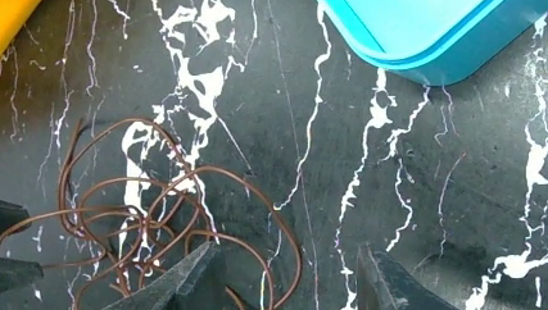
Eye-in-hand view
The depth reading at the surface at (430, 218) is 9 inches.
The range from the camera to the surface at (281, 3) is 10 inches.
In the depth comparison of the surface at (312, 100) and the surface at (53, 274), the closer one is the surface at (312, 100).
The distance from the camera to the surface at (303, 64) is 10 inches.
